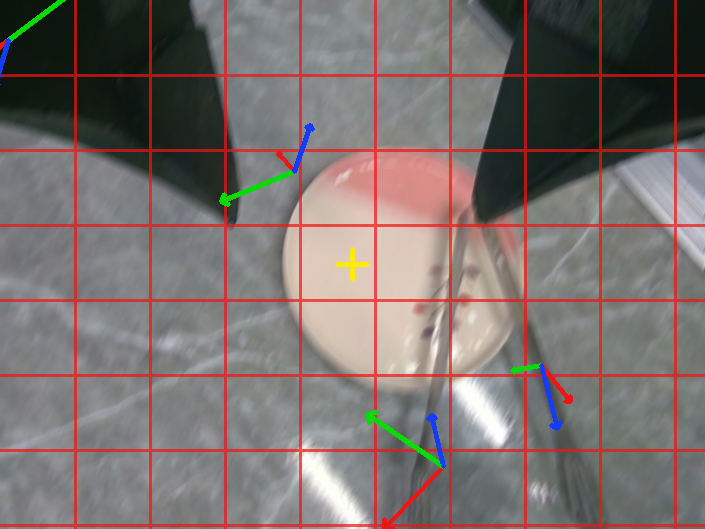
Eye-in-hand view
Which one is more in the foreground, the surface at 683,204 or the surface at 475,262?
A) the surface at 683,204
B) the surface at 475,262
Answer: B) the surface at 475,262
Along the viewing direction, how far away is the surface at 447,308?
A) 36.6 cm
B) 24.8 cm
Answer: A) 36.6 cm
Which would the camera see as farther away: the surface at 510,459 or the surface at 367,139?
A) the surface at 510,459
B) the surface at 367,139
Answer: B) the surface at 367,139
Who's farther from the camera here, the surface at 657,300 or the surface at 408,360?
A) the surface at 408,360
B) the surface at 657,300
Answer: B) the surface at 657,300
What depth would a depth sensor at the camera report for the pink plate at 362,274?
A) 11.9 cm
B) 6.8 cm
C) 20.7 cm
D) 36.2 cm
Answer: D) 36.2 cm
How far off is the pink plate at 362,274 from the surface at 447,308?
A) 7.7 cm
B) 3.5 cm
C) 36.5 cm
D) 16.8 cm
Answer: A) 7.7 cm
